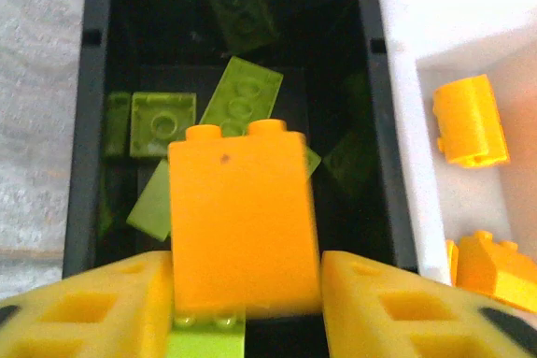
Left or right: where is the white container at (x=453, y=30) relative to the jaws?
Right

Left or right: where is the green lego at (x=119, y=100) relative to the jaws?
Left

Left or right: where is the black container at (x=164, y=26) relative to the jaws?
Left

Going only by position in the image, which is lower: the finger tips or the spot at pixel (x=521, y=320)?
The spot at pixel (x=521, y=320)

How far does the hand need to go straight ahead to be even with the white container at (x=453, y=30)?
~4.9 inches

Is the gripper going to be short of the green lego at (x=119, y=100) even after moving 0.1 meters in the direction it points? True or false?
False

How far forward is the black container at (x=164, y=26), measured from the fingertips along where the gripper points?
~4.2 inches

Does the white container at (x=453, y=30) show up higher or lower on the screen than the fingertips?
Higher

